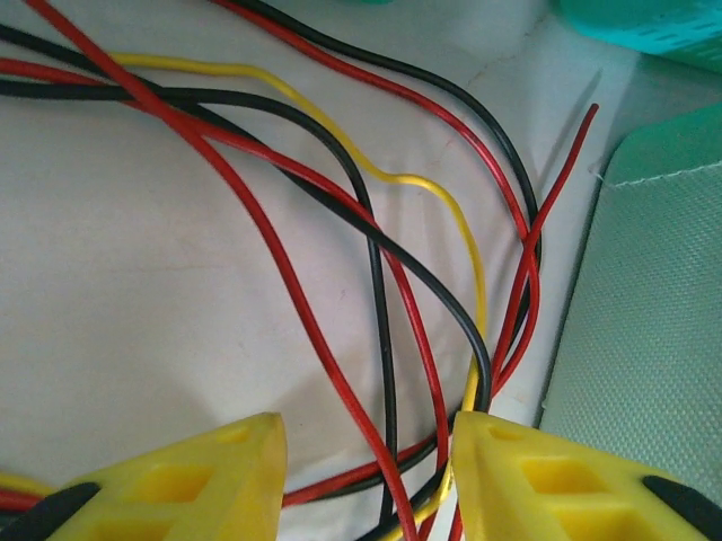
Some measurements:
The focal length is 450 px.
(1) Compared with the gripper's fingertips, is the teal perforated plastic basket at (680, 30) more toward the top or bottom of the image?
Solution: top
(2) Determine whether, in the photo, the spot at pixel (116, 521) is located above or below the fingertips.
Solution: below
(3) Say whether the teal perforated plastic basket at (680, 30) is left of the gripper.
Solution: no
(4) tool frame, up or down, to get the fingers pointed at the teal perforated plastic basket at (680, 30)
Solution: up
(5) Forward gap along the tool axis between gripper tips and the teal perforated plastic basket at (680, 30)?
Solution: 0.116 m
